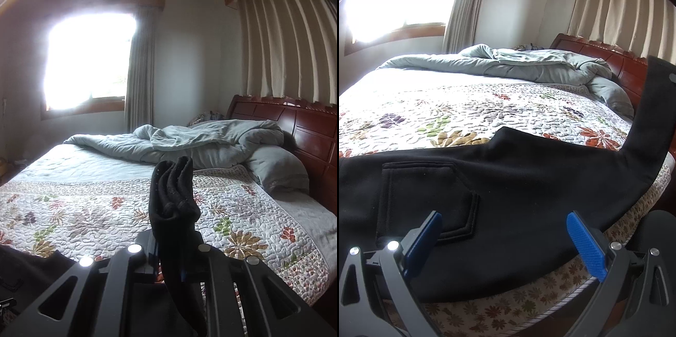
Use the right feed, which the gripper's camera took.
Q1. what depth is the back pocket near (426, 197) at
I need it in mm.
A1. Around 140 millimetres.

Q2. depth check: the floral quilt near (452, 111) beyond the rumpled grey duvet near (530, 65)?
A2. Nope.

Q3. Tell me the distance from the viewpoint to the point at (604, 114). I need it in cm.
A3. Around 64.4 centimetres.

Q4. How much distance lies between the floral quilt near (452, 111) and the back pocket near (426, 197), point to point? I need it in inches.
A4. Around 11.1 inches.

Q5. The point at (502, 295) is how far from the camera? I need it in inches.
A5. Around 4.3 inches.

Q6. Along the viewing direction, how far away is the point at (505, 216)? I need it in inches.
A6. Around 6.4 inches.

